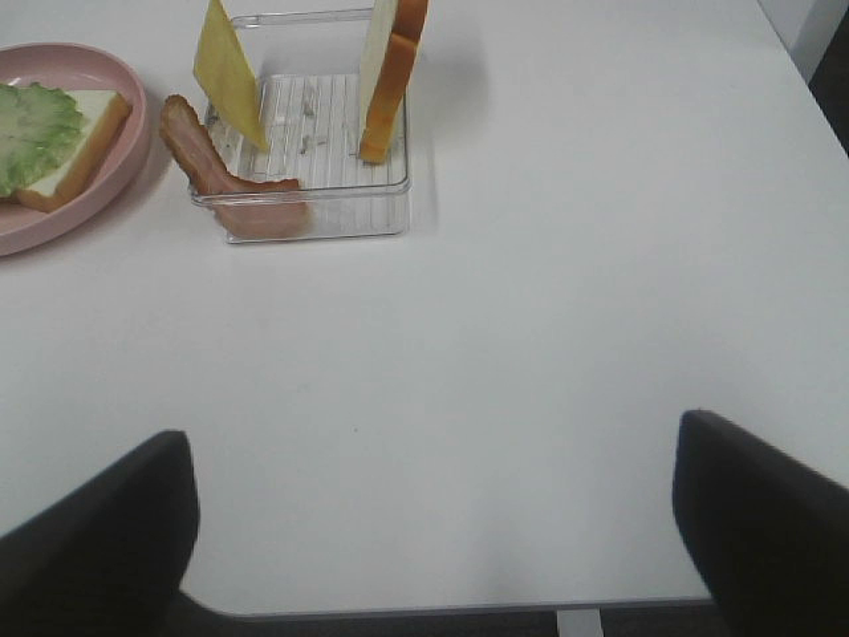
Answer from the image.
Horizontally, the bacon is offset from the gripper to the left.
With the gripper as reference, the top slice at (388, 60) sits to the left.
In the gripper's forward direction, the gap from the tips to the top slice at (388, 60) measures 32.8 cm.
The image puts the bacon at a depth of 38.8 cm.
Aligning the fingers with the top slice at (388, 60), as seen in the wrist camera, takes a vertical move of 6.1 cm up.
